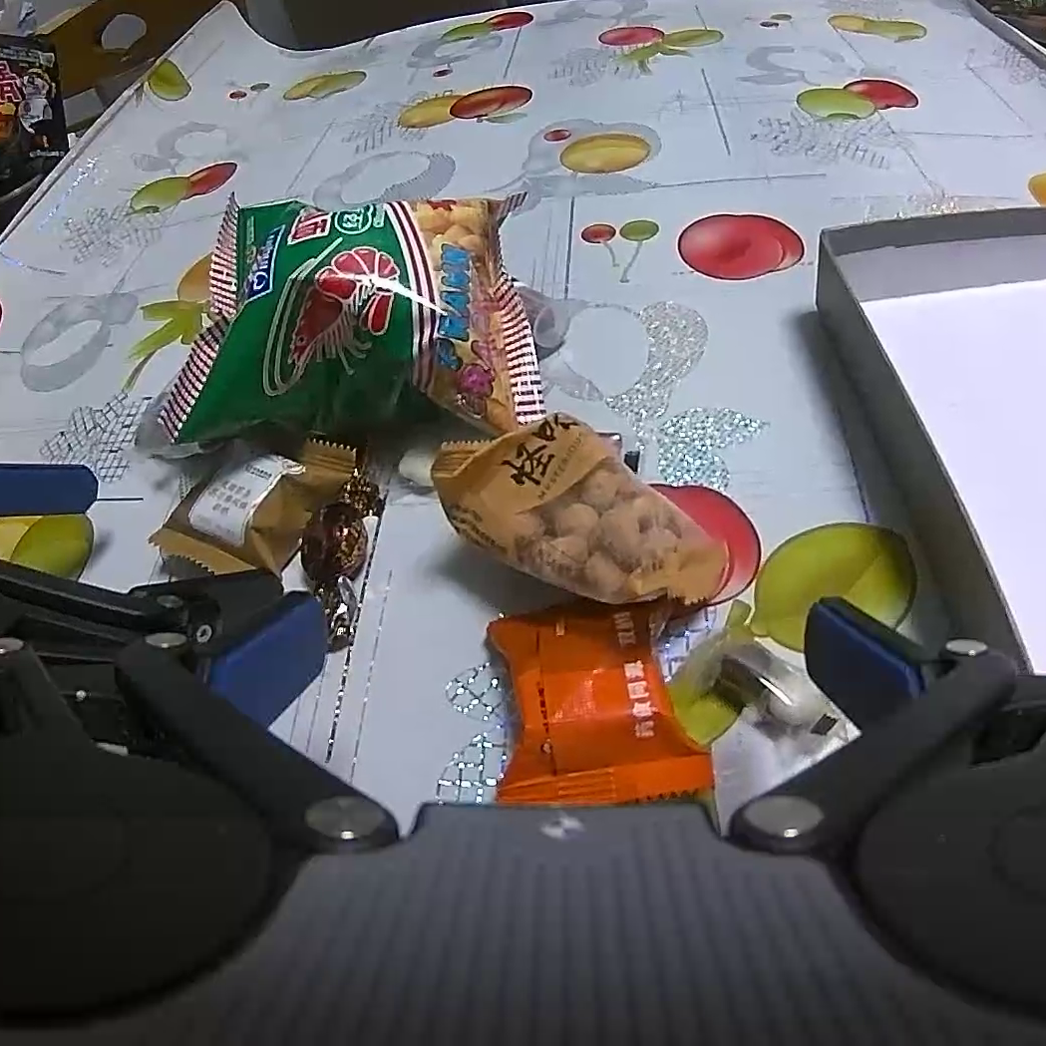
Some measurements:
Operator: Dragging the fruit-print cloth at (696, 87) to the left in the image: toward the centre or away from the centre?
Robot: Toward the centre.
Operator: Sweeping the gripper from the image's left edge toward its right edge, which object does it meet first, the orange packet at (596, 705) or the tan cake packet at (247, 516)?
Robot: The tan cake packet.
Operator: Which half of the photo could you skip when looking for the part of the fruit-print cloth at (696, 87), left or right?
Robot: Left.
